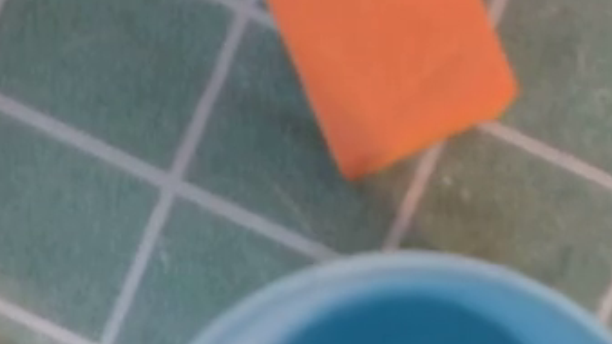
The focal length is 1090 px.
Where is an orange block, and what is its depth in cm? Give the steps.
Pixel: (392, 38)
Edges: (301, 83), (484, 4)
Span in pixels = √((484 − 301)² + (83 − 4)²) = 199 px
Actual span ≈ 3.5 cm
Depth = focal length × actual span ÷ span in pixels = 1090 × 3.5 ÷ 199 = 19.2 cm
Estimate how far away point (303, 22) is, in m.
0.194
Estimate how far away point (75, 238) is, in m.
0.232
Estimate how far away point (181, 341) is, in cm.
23.4
